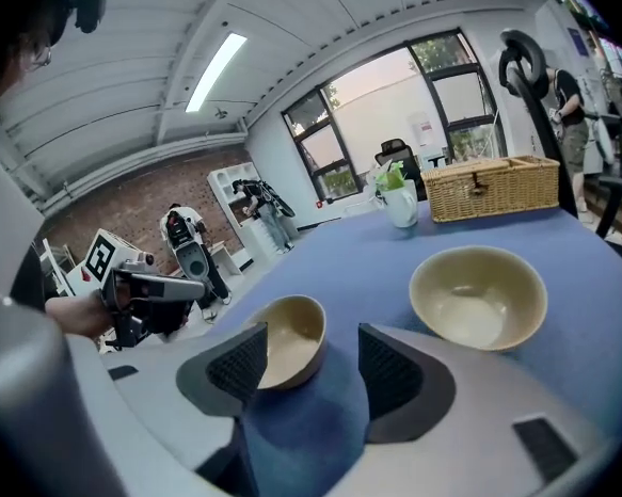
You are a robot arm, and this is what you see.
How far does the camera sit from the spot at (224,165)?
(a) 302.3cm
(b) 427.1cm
a
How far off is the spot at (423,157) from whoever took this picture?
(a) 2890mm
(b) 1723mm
b
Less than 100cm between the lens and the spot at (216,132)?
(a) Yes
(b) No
b
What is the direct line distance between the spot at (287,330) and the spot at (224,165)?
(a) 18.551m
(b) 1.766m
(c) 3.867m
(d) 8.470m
c
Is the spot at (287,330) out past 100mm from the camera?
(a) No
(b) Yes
b
